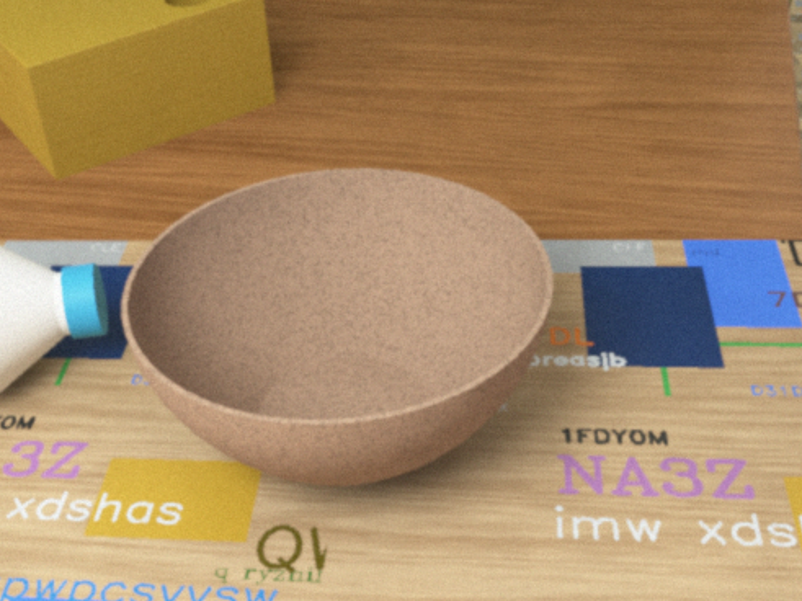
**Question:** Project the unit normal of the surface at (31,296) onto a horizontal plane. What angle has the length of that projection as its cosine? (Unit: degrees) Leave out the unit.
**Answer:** 39

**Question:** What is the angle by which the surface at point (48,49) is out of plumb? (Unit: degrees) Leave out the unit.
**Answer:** 89

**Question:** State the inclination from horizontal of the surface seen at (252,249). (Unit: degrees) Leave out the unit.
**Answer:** 66

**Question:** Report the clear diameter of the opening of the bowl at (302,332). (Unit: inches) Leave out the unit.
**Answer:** 6

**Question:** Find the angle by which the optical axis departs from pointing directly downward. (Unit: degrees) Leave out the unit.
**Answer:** 53

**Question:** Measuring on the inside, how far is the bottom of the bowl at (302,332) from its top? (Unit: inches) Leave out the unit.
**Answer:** 3

